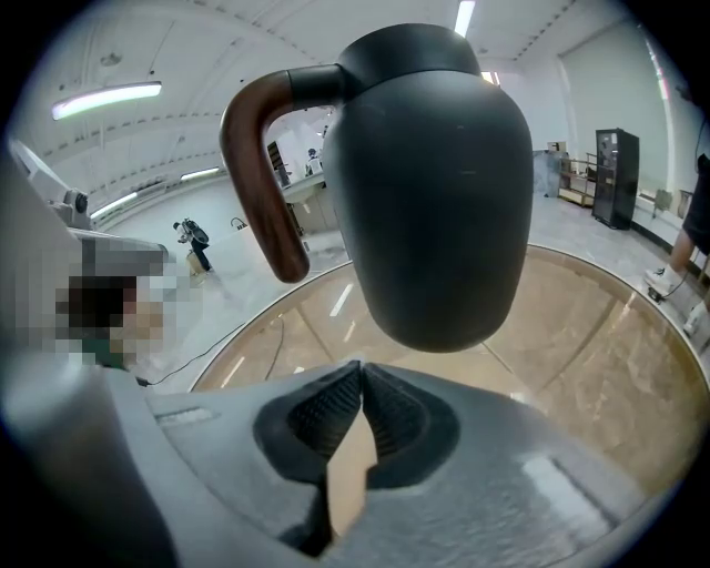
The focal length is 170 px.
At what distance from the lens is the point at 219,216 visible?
4.349 meters

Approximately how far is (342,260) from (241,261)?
1.857 m

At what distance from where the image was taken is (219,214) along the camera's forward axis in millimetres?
4333

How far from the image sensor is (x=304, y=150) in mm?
3674

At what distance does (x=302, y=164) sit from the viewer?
3940mm

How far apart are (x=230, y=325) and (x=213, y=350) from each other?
0.812 ft

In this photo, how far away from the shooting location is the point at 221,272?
263.4 cm

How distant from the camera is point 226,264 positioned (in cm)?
245.6

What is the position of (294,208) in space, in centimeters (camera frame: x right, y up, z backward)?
(-74.3, 83.1, -177.2)

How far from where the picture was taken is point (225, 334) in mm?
1065

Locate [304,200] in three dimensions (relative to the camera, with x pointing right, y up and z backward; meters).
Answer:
(-0.499, 0.732, -1.409)

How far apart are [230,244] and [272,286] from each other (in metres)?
1.456

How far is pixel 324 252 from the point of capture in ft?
6.166

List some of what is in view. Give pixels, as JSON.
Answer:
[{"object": "teapot", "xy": [433, 190]}]
